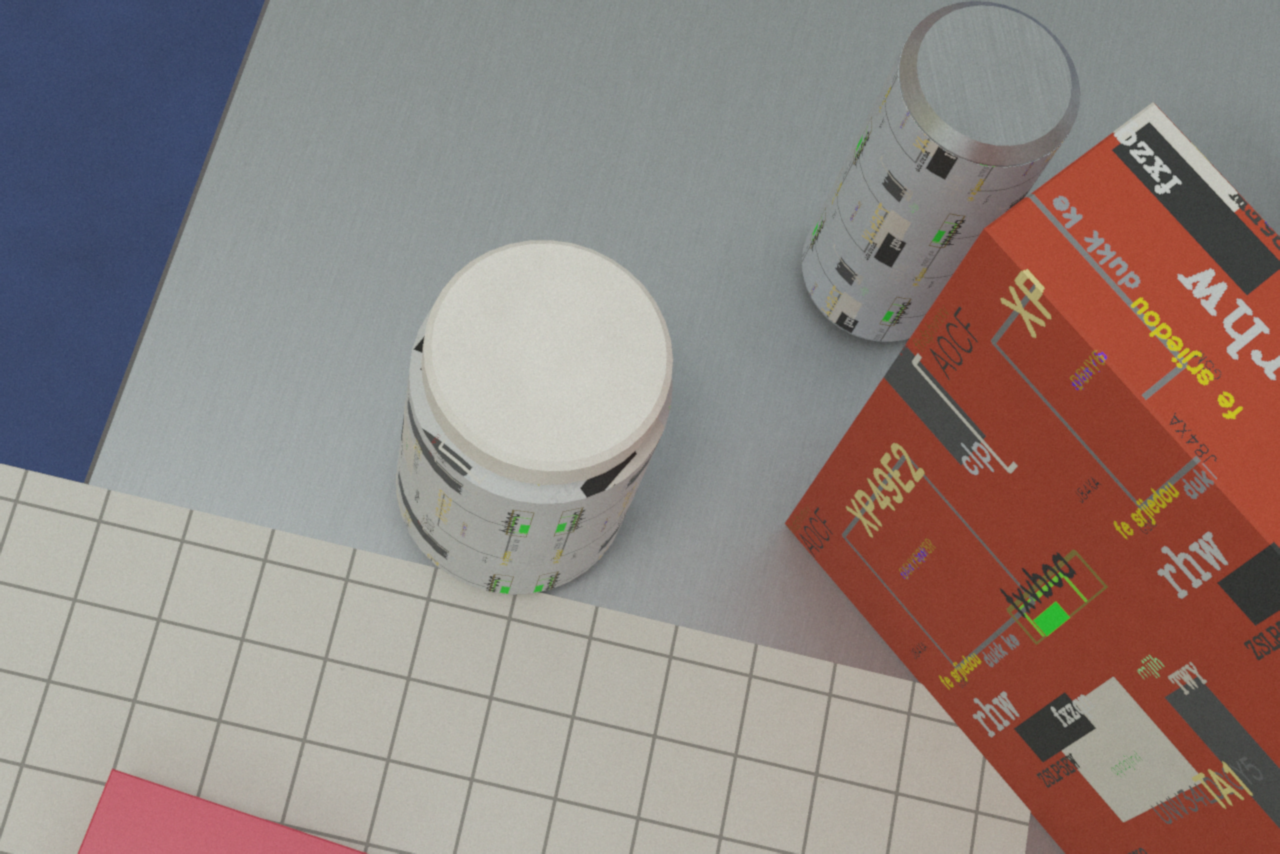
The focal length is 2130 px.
**Question:** For my lab report, what is the width of the jar?
**Answer:** 7.1 centimetres

**Question:** Give me the depth of the can.
**Answer:** 60.0 centimetres

**Question:** How far is the jar at 531,415 located from the can at 938,164?
**Answer:** 13.9 centimetres

